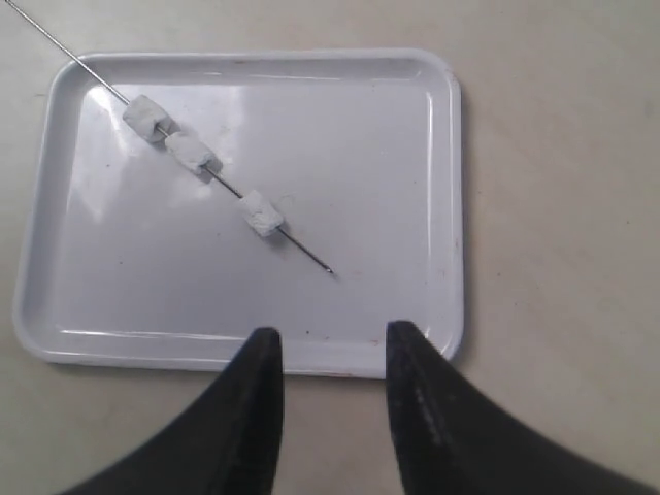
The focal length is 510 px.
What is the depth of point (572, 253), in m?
0.291
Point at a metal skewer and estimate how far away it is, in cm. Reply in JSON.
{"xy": [106, 85], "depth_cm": 33.5}
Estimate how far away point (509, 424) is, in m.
0.075
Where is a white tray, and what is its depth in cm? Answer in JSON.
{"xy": [145, 272], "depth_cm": 30.9}
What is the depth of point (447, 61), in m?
0.322
